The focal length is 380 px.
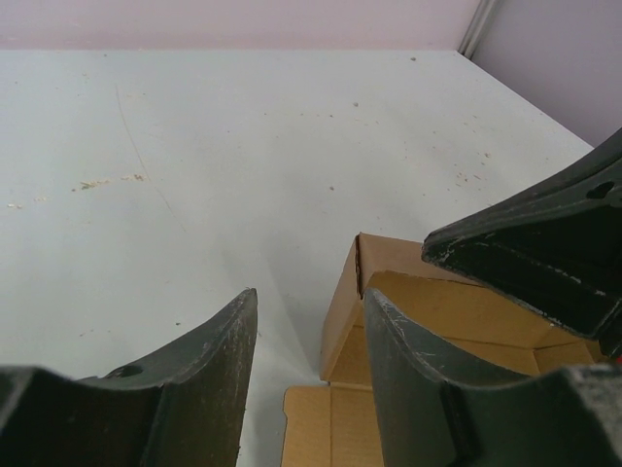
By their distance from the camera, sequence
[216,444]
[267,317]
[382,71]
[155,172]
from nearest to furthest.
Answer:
[216,444], [267,317], [155,172], [382,71]

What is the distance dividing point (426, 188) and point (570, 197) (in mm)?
306

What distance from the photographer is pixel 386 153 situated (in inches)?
18.92

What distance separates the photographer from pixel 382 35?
2.296 feet

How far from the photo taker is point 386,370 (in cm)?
10.3

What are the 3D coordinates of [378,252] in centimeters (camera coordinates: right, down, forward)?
(3.6, 0.6, 22.0)

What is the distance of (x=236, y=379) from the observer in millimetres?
106

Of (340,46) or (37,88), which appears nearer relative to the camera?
(37,88)

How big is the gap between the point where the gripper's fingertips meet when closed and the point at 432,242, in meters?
0.07

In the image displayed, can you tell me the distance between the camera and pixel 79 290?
27.5 cm

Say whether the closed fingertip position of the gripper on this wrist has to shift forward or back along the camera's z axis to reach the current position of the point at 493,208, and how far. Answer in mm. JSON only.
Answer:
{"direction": "forward", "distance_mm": 29}

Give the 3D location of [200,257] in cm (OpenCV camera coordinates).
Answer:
(-9.7, 1.3, 31.7)

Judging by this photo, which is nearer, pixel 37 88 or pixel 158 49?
pixel 37 88

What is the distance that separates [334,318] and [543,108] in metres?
0.71

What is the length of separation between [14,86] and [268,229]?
0.34 meters

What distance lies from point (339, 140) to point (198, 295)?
0.28 metres

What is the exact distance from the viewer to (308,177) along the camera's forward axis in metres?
0.42

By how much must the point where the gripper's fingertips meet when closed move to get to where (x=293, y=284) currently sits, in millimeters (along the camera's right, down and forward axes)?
(-17, 18, 170)

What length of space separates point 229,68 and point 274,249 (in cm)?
34.0

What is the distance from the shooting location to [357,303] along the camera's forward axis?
21.1 centimetres

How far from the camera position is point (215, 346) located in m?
0.09

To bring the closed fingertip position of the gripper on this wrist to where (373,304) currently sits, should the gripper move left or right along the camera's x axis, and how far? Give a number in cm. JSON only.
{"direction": "right", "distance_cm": 2.0}

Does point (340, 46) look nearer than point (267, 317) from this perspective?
No

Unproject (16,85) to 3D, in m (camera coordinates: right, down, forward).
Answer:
(-0.338, -0.177, 0.420)

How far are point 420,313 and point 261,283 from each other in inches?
5.20

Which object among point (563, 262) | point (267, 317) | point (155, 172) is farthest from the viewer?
point (155, 172)

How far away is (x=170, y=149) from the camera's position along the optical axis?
0.40m
